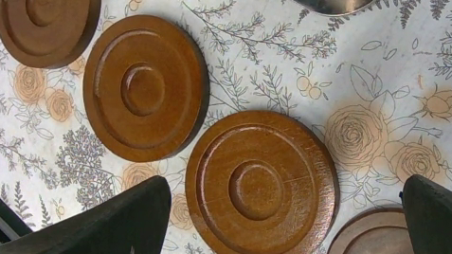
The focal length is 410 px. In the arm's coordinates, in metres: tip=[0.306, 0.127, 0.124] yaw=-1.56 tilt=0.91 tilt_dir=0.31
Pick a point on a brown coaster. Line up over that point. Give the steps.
Brown coaster: pixel (262, 190)
Spot straight below the gripper: (354, 157)
Gap right in the image ≈ -0.062 m
Gap up in the image ≈ -0.023 m
Image right, in the arm's axes = (cos(yaw), sin(yaw)) = (cos(-1.56), sin(-1.56)) = (0.011, -1.000)
Image up, in the arm's axes = (-sin(yaw), cos(yaw)) = (1.000, 0.011)
Move = gap right * image right + gap up * image up = -0.062 * (0.011, -1.000) + (-0.023) * (1.000, 0.011) = (-0.024, 0.062) m
Goal = tip + move = (0.306, 0.127) + (-0.024, 0.062) = (0.282, 0.189) m
Distance to move = sqrt((-0.024)^2 + 0.062^2) = 0.066 m
Lined up before the move (within 0.02 m)? 0.066 >= 0.02, so no
